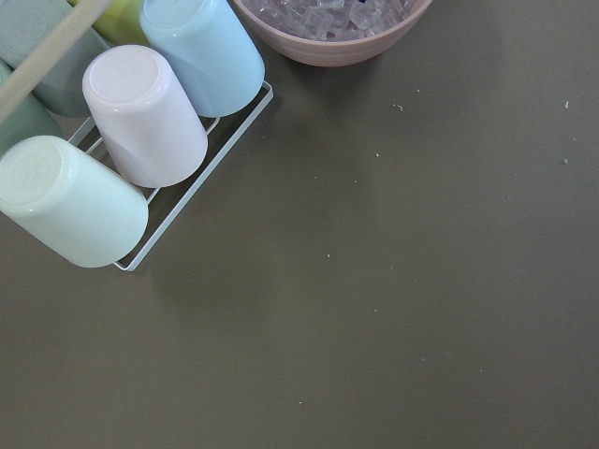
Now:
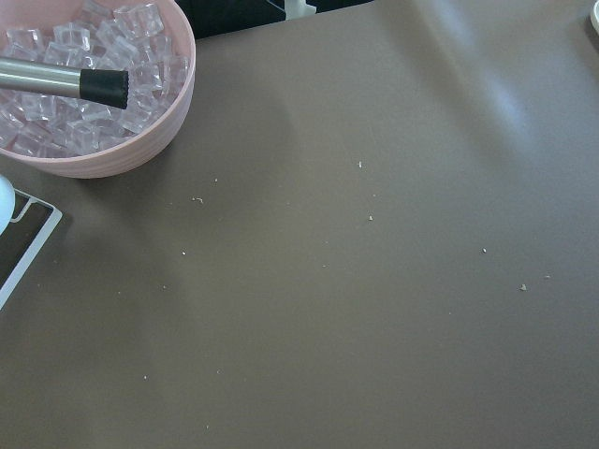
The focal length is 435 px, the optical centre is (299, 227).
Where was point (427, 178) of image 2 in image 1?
out of view
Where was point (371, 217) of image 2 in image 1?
[566, 160]
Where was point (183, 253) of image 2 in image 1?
[377, 154]
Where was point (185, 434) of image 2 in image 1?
[354, 311]
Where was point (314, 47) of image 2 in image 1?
out of view
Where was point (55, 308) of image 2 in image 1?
[258, 178]
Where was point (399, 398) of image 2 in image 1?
[554, 333]
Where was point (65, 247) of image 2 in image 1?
[273, 126]
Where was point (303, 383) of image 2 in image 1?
[466, 297]
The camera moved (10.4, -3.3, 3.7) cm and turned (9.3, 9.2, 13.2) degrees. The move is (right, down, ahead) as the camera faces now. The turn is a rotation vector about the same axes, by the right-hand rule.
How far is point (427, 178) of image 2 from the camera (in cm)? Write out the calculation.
Same point in image 1: out of view, so can't triangulate
Estimated depth ≈ 44.6 cm
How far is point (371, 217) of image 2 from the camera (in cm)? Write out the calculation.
Same point in image 1: (566, 160)
Lens distortion: small
Corrected for the turn = (566, 160) rotated by (-9.3, -9.2, -13.2) degrees = (462, 187)
Parallax in x = 462 − 371 = 91 px
Pixels from centre = 462 − 299 = 163 px
Depth = (focal length × move right − pixels from centre × move ahead) / parallax = (435 × 10.4 − 163 × 3.7) / 91 = (4524 − 603.1) / 91 = 3920.9 / 91 = 43.1 cm
